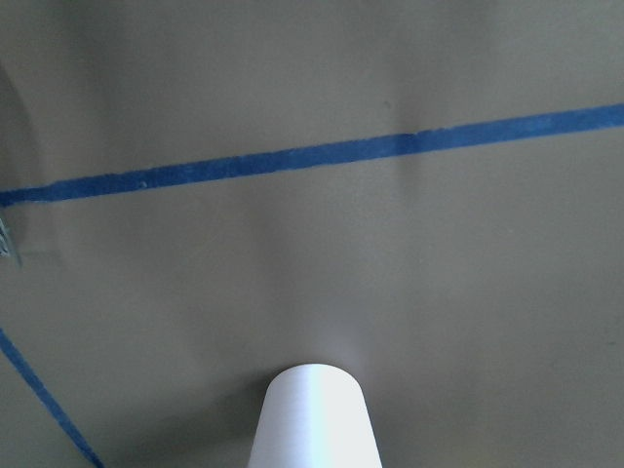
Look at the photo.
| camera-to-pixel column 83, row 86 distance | 17 centimetres |
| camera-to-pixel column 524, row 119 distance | 18 centimetres |
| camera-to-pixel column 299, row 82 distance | 17 centimetres |
